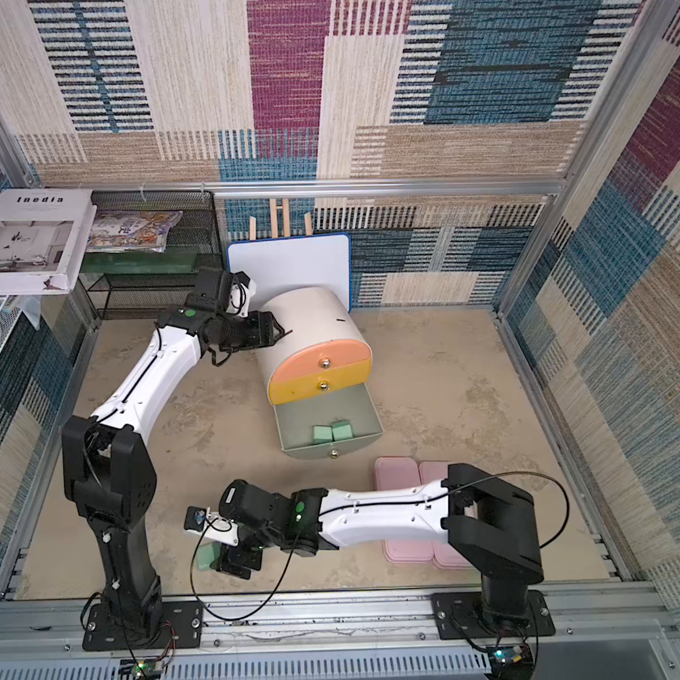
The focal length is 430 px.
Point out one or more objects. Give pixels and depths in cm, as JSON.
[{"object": "white magazine book", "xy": [30, 241], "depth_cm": 76.4}, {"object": "colourful snack bag", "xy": [137, 230], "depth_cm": 85.3}, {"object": "blue framed whiteboard", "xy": [323, 262], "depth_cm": 106.9}, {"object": "black wire shelf", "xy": [148, 253], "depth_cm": 83.1}]
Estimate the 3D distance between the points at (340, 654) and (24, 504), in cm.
71.9
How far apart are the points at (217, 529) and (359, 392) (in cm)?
43.2
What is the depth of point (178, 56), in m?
0.76
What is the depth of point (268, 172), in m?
0.95
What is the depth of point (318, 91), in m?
0.82
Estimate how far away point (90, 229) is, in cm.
86.1
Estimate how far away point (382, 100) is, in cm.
83.1
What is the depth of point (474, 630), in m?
0.73
